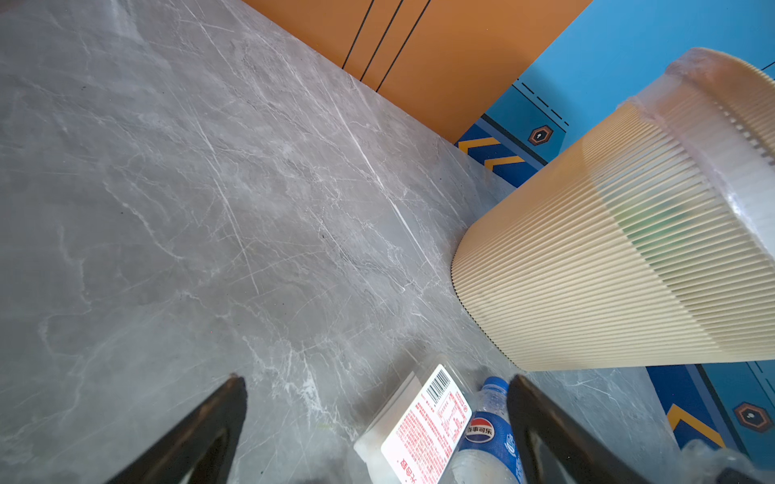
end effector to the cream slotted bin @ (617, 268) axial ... 14.0cm.
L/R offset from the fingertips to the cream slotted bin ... 21.6cm right.
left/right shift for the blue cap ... 13.9cm right.
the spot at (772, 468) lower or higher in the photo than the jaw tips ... Lower.
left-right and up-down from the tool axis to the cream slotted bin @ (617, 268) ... 21.6cm right, then 4.2cm down.
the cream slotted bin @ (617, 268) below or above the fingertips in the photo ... Above.
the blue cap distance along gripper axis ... 15.1cm.
